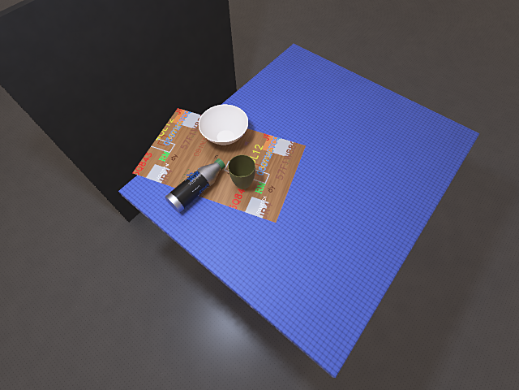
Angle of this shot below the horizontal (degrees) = 61
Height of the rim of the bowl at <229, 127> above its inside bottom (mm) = 60
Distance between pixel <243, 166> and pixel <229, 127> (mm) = 163
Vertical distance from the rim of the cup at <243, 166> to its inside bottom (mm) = 76
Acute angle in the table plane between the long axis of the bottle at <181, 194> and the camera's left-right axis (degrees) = 48
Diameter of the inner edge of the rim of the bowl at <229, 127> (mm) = 133
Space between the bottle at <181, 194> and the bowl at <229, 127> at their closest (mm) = 40
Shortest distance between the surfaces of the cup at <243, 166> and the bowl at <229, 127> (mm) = 62
